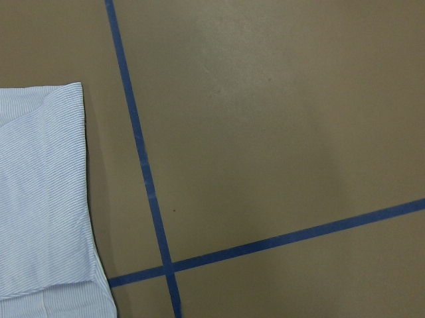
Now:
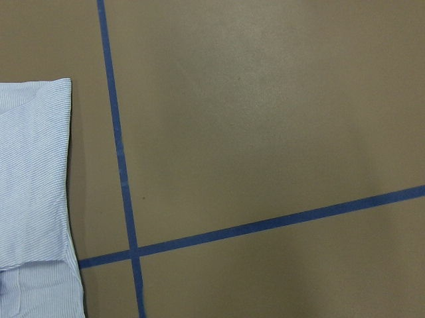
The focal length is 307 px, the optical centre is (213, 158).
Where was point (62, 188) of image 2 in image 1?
[84, 204]
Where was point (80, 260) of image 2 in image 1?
[110, 279]
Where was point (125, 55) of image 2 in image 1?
[141, 56]
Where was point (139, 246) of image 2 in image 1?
[173, 261]
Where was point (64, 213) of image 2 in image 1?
[88, 231]
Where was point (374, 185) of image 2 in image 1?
[415, 188]
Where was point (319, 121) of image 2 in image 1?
[356, 124]
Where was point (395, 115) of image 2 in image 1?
out of view
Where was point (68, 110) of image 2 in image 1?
[82, 119]
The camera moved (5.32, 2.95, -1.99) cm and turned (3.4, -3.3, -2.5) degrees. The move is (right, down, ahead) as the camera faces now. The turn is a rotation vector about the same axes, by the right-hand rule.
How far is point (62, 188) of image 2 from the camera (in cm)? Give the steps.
In image 1: (84, 204)
Lens distortion: small
Corrected for the turn = (84, 204) rotated by (-3.4, 3.3, 2.5) degrees = (101, 216)
Parallax in x = 101 - 62 = 39 px
Pixels from centre = 101 - 213 = -112 px
Depth = (focal length * move right - pixels from centre * move ahead) / parallax = (307 * 5.32 - (-112) * (-1.99)) / 39 = (1633.24 - 222.88) / 39 = 1410.36 / 39 = 36.2 cm
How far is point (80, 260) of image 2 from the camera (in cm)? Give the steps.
In image 1: (110, 279)
Lens distortion: small
Corrected for the turn = (110, 279) rotated by (-3.4, 3.3, 2.5) degrees = (121, 294)
Parallax in x = 121 - 80 = 41 px
Pixels from centre = 121 - 213 = -92 px
Depth = (focal length * move right - pixels from centre * move ahead) / parallax = (307 * 5.32 - (-92) * (-1.99)) / 41 = (1633.24 - 183.08) / 41 = 1450.16 / 41 = 35.4 cm
